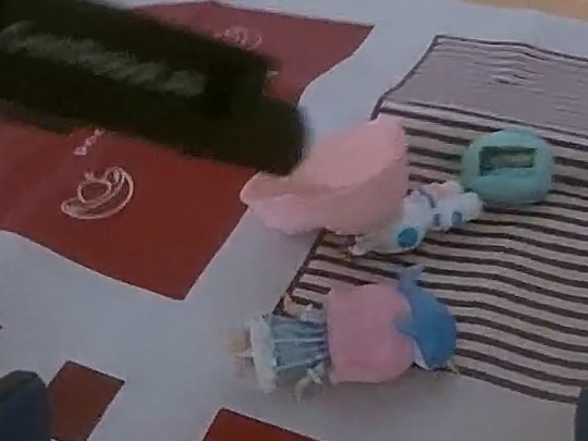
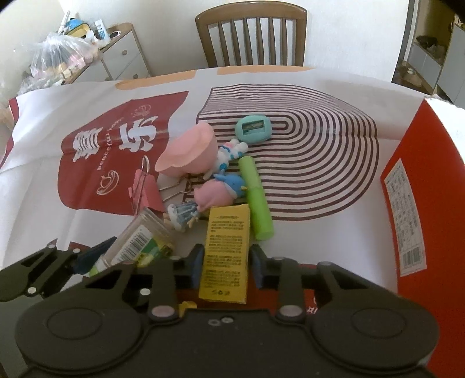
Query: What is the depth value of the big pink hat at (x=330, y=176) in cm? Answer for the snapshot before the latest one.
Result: 32.2
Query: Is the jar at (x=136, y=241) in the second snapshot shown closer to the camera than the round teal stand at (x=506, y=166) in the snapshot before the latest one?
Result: Yes.
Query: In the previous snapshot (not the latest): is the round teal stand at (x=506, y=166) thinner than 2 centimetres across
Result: No.
